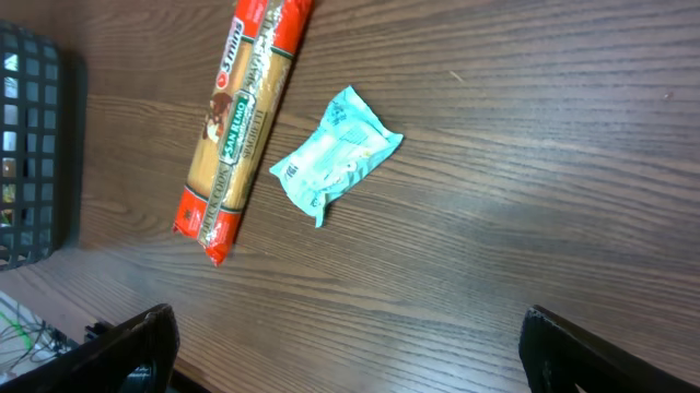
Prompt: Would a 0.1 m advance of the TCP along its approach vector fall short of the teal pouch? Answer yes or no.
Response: Yes

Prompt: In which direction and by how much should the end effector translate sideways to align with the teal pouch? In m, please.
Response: Right: 0.003 m

